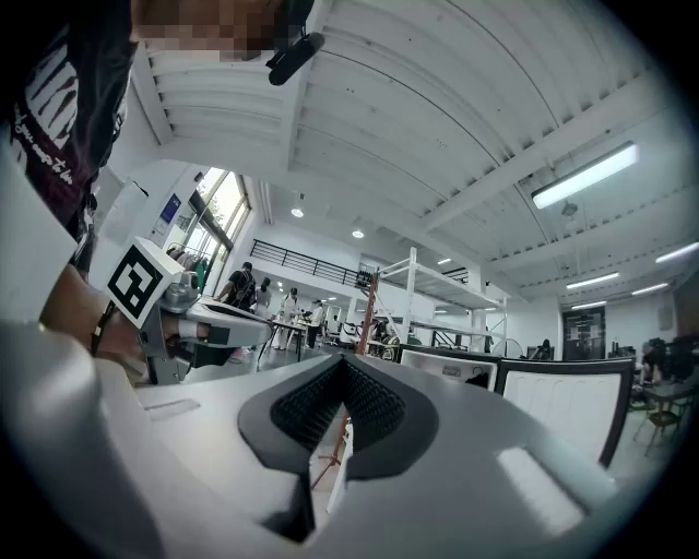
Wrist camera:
* **depth reading for the spot at (448, 283):** 1.47 m
* **depth of the spot at (261, 360):** 2.54 m
* **camera depth of the spot at (355, 165):** 1.64 m
